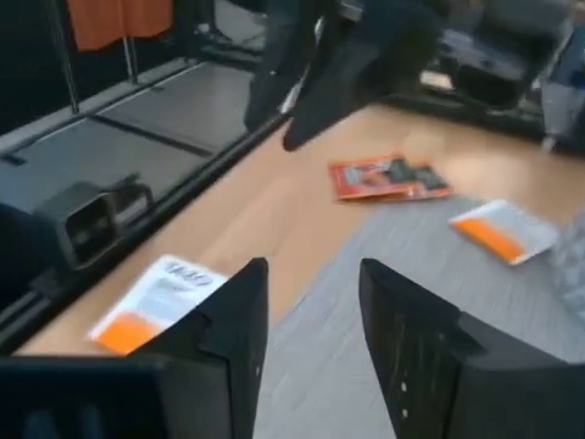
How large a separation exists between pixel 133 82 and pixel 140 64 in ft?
0.466

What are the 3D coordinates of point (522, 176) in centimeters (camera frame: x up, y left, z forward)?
(4.9, -25.8, 45.7)

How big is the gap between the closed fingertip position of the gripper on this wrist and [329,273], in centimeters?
19.2

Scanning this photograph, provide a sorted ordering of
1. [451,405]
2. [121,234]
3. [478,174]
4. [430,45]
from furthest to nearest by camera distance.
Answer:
[478,174] > [121,234] > [430,45] > [451,405]

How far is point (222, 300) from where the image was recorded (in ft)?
0.257

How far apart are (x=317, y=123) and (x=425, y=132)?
1.277 feet

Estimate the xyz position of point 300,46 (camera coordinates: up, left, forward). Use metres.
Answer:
(0.083, -0.004, 0.191)

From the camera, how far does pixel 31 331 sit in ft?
0.745

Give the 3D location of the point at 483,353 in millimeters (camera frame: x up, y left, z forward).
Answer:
(-21, -30, 63)

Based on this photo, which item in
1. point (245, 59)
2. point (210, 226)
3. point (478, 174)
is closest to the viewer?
point (210, 226)

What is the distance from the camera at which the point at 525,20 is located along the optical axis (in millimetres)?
164

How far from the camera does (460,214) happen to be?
384 mm

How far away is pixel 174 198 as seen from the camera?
343mm

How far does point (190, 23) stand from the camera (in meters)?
0.631

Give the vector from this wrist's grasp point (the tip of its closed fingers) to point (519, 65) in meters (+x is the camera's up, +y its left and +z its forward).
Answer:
(0.088, -0.097, 0.072)

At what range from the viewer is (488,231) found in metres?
0.358

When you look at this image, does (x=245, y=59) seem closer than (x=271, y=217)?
No

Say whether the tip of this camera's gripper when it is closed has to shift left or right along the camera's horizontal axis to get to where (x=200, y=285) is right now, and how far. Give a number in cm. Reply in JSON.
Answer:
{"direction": "left", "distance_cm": 6.9}

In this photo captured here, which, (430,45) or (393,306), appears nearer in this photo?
(393,306)

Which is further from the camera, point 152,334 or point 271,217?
point 271,217

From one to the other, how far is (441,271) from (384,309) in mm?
247

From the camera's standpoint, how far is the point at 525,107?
0.544 meters

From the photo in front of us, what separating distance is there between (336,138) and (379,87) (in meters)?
0.302

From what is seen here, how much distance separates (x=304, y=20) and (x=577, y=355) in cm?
26.9

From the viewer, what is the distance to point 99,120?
2170mm

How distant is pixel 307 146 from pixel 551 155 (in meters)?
0.313

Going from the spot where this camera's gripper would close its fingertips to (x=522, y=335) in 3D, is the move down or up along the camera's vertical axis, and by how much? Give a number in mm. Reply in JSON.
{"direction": "down", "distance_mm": 60}
